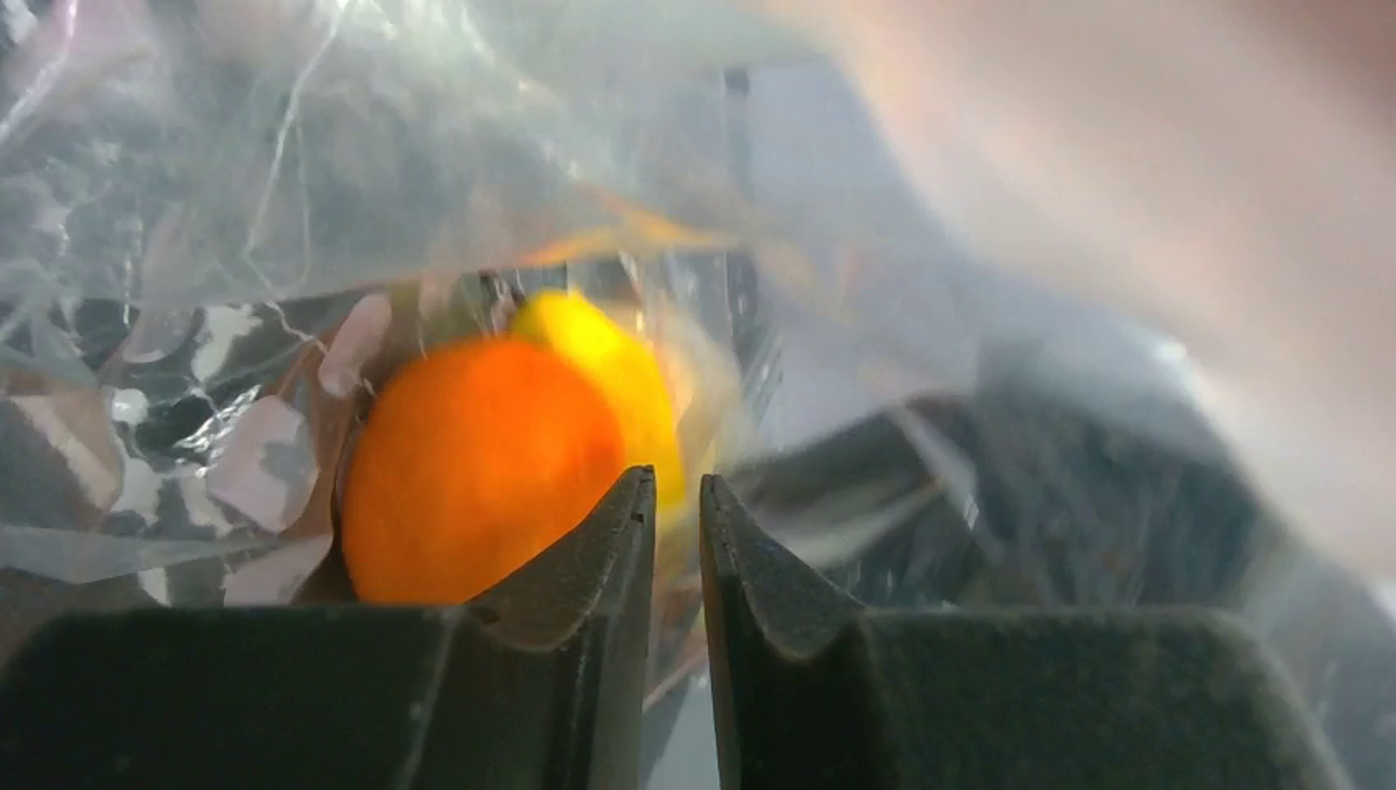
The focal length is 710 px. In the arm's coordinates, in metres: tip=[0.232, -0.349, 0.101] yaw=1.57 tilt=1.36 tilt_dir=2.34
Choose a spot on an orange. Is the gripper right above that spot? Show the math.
Orange: at (486, 461)
Where the gripper would land: (434, 467)
Error right in the picture ≈ 0.006 m
Error up in the picture ≈ 0.001 m
Picture right, in the arm's axes = (cos(yaw), sin(yaw)) = (cos(1.57), sin(1.57)) = (0.001, 1.000)
Picture up, in the arm's axes = (-sin(yaw), cos(yaw)) = (-1.000, 0.001)
Move = error right × picture right + error up × picture up = 0.006 × (0.001, 1.000) + 0.001 × (-1.000, 0.001) = (-0.001, 0.006) m
New position = tip + move = (0.232, -0.349) + (-0.001, 0.006) = (0.231, -0.343) m
Length of the move = √((-0.001)² + 0.006²) = 0.006 m
Lined up (within 0.02 m)? 0.006 < 0.02, so yes
